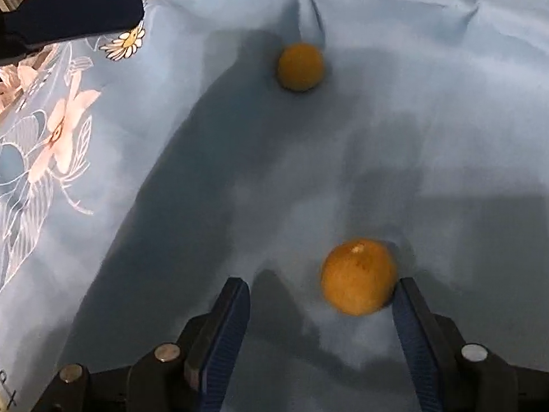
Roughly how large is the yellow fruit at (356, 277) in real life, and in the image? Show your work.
True size: about 2.6 cm
Edge pixels: (323, 291), (393, 263)
Apparent size = sqrt((393 - 323)^2 + (291 - 263)^2) = 75 px
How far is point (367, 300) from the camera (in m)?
0.11
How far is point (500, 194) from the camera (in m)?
0.14
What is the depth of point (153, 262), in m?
0.13
